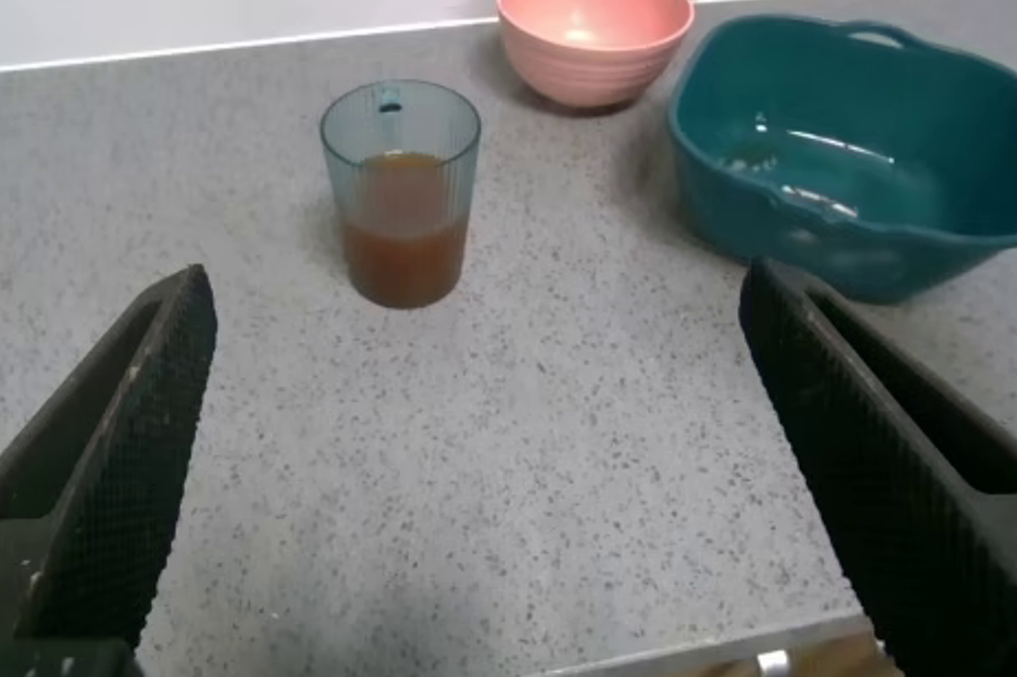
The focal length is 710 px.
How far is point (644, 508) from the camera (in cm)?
34.4
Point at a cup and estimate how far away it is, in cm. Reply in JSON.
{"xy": [400, 190], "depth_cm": 35.8}
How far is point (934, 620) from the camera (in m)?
0.078
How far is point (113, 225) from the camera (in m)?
0.486
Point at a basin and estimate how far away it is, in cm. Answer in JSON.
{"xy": [868, 148], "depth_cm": 51.2}
